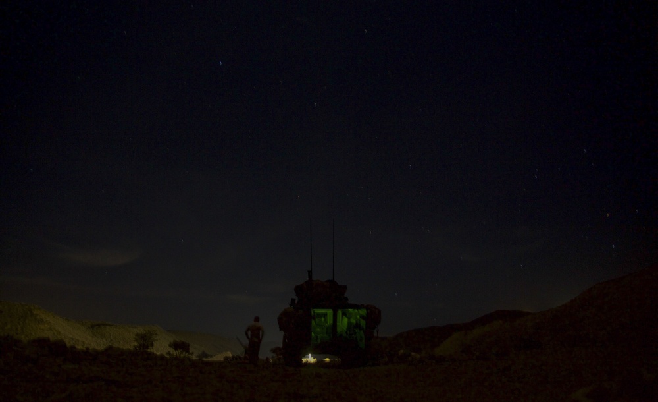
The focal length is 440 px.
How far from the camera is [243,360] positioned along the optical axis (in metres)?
18.0

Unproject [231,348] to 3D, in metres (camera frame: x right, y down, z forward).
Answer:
(-17.01, 25.90, 76.44)

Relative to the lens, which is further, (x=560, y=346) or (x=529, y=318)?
(x=529, y=318)

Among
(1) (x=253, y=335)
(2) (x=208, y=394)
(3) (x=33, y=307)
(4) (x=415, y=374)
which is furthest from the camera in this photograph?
(3) (x=33, y=307)

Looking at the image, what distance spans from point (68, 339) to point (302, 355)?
68.3 feet

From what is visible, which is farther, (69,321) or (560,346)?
(69,321)

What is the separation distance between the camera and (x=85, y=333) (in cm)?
3688

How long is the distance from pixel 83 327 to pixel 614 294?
41.1 m

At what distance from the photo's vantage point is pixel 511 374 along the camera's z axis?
11.9 meters

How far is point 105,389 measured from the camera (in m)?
7.34

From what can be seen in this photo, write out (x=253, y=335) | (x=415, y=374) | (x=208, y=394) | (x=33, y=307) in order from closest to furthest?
1. (x=208, y=394)
2. (x=415, y=374)
3. (x=253, y=335)
4. (x=33, y=307)

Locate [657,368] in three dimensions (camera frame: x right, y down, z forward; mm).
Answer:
(8510, 4319, 11289)

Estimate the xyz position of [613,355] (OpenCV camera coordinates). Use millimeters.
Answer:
(8867, 4808, 13586)

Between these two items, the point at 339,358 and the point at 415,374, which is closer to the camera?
the point at 415,374

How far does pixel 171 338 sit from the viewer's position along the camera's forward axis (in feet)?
159

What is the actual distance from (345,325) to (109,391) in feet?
39.7

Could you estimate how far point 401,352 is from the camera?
2144 cm

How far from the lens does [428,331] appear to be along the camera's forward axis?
5384 cm

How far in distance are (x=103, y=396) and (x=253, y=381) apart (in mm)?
3455

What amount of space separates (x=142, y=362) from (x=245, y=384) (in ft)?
10.0

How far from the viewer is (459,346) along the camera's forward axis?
3306 centimetres

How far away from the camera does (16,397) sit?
21.1 ft

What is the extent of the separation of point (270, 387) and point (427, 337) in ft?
145
